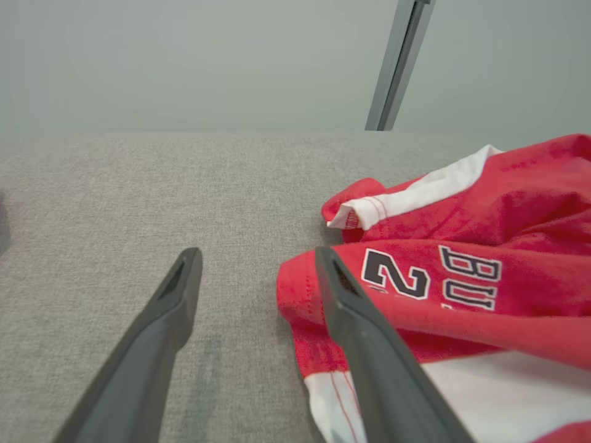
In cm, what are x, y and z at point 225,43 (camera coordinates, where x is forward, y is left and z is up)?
(50.8, 11.8, 29.8)

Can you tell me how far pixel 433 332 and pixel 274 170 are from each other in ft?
0.581

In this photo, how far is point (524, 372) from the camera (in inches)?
5.38

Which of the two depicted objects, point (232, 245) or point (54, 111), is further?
point (54, 111)

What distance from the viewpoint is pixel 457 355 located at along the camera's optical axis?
0.133m

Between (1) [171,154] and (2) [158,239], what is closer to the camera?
(2) [158,239]

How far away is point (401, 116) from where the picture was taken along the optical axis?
2.185ft

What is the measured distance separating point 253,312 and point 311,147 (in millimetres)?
199

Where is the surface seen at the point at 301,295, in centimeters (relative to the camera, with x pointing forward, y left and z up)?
(12.0, -0.2, -2.9)

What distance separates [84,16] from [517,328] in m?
0.634

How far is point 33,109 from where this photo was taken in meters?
0.504

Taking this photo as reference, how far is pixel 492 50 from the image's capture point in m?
0.602

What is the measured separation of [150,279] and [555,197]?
8.00 inches

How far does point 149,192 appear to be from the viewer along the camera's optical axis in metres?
0.215

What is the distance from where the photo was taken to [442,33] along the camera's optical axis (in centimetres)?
57.3

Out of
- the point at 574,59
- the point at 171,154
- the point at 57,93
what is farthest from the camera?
the point at 574,59

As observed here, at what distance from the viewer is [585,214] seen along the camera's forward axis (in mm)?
140

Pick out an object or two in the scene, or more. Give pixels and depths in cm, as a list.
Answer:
- shorts [488,288]: 14.1 cm
